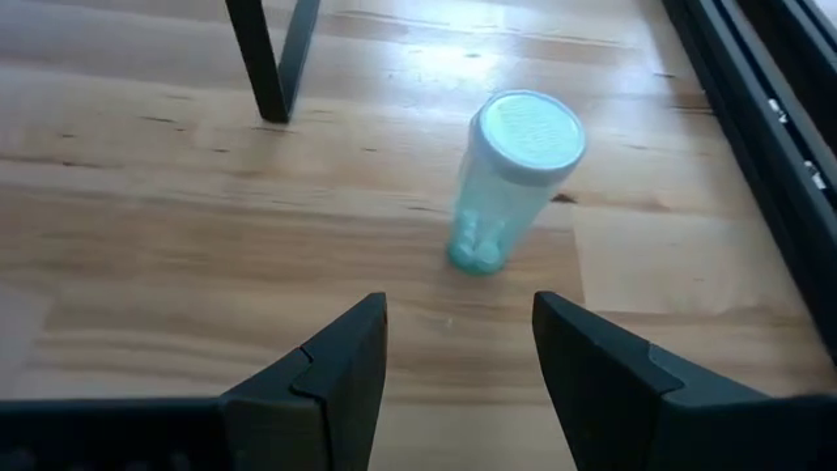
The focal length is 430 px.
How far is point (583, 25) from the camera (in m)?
0.240
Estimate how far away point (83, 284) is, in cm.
13.2
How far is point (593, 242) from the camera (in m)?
0.165
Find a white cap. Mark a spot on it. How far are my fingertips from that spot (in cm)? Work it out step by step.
Where the fingertips would meet: at (468, 309), depth: about 10.9 cm
White cap: at (527, 131), depth: about 10.2 cm
Ahead = object depth - fingertip depth = 10.2 - 10.9 = -0.7 cm
Right of the fingertips: about 1.4 cm
Down from the fingertips: about -4.4 cm
Total distance = sqrt(ahead^2 + right^2 + down^2) = sqrt((-0.7)^2 + 1.4^2 + (-4.4)^2) = 4.7 cm
